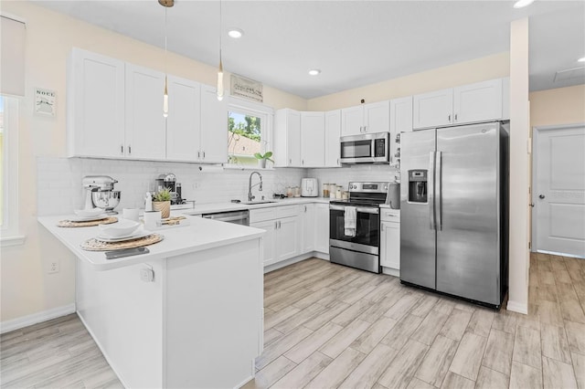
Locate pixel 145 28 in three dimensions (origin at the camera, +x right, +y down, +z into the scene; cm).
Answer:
(-146, -165, 287)

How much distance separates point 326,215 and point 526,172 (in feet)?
7.81

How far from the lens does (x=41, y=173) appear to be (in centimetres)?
254

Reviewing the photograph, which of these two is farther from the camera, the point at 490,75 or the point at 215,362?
the point at 490,75

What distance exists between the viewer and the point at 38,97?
2.51 meters

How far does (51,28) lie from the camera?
8.42 feet

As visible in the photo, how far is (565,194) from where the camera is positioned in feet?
15.4

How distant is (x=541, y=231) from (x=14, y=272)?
7060 millimetres

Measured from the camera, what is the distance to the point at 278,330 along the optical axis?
2377mm

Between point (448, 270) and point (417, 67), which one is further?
point (417, 67)

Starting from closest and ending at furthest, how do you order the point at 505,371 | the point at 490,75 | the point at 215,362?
the point at 215,362 < the point at 505,371 < the point at 490,75

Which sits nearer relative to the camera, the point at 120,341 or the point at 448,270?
the point at 120,341

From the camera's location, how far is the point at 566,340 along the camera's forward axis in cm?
224

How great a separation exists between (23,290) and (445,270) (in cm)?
394

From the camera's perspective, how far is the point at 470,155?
2.83 meters

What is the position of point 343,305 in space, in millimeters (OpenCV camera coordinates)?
(500, 1095, 2852)

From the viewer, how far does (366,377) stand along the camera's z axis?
1.82 meters

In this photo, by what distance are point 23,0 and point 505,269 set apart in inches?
204

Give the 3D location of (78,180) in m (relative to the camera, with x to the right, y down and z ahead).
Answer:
(-2.03, -0.13, 2.73)

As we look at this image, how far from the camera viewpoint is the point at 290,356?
2.03 meters

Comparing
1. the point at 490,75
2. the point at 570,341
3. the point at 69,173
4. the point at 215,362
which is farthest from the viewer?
the point at 490,75

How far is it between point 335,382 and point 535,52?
421 centimetres

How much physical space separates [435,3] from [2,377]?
4.20 meters
